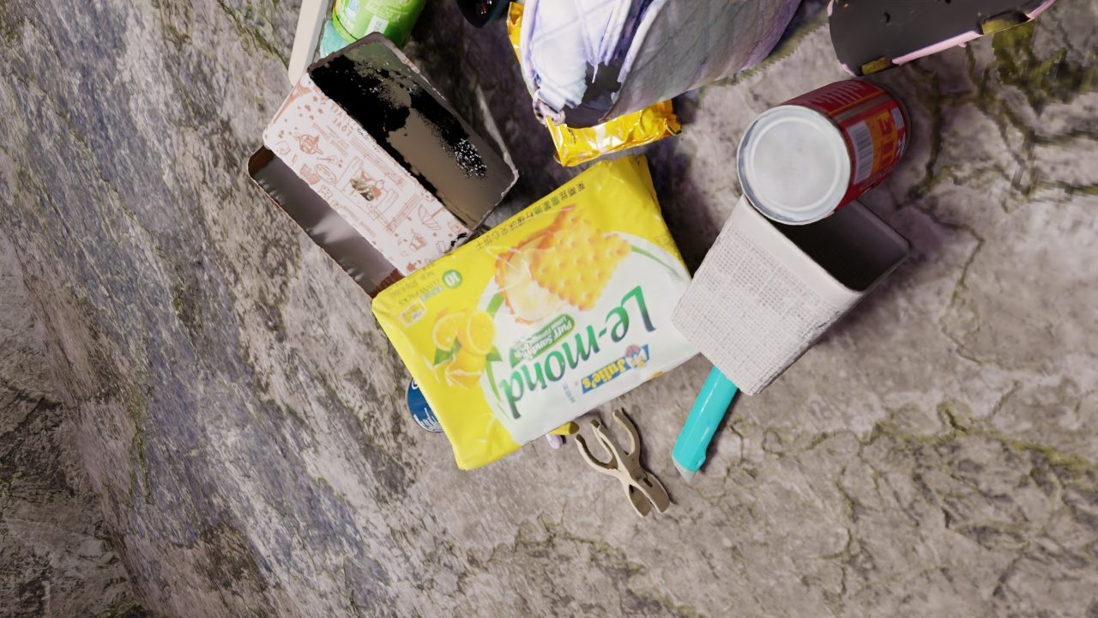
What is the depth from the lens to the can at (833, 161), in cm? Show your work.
Edge pixels: (741, 189), (906, 111)
Real size across the line of sight ≈ 10.4 cm
Size in pixels = √((906 − 741)² + (189 − 111)²) = 183 px
Focal length ≈ 790 px
Distance = focal length × real size / size in pixels = 790 × 10.4 / 183 = 44.9 cm
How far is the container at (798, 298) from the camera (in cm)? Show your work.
Edge pixels: (705, 357), (861, 203)
Real size across the line of sight ≈ 14.0 cm
Size in pixels = √((861 − 705)² + (357 − 203)²) = 219 px
Distance = focal length × real size / size in pixels = 790 × 14.0 / 219 = 50.5 cm
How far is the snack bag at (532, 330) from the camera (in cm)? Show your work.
Edge pixels: (418, 386), (673, 241)
Real size across the line of sight ≈ 22.4 cm
Size in pixels = √((673 − 418)² + (386 − 241)²) = 293 px
Distance = focal length × real size / size in pixels = 790 × 22.4 / 293 = 60.4 cm
